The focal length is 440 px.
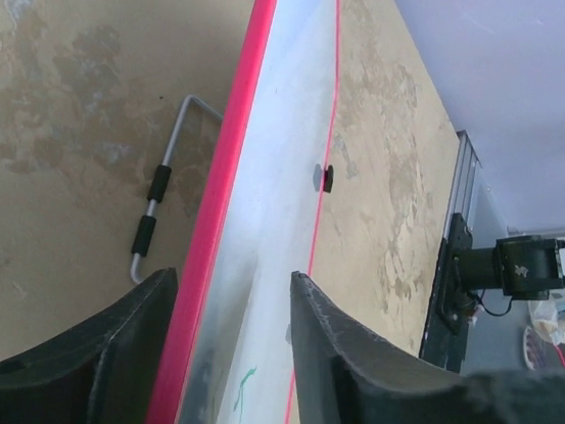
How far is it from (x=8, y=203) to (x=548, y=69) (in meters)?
0.80

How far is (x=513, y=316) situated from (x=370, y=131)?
0.58 m

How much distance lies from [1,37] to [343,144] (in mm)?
362

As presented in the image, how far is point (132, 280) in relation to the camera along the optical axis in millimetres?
280

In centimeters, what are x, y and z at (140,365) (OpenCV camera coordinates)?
(-3.4, 3.6, 10.2)

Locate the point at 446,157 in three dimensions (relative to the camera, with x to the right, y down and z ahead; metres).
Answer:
(0.287, -0.095, 0.786)

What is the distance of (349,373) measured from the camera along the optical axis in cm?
7.0

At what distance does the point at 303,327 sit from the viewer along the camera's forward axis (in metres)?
0.11

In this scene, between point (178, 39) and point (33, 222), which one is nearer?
point (33, 222)

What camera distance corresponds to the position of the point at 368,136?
56.9 centimetres

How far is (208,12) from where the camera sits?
373mm

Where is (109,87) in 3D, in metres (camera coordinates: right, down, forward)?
(-0.117, -0.084, 0.288)

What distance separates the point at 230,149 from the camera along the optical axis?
12.0 cm

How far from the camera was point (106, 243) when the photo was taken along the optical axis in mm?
270

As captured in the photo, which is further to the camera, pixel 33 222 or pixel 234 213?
pixel 33 222

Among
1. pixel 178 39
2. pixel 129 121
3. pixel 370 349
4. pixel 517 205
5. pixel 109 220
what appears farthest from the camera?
pixel 517 205

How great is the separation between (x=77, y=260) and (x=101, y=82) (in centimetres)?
11.8

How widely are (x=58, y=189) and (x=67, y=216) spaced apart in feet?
0.05

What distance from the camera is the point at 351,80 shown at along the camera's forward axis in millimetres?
559

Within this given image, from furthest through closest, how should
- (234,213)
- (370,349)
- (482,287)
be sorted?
(482,287), (234,213), (370,349)

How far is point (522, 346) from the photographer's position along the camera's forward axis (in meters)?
0.92

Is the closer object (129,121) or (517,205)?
(129,121)

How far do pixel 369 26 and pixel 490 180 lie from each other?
1.563 feet
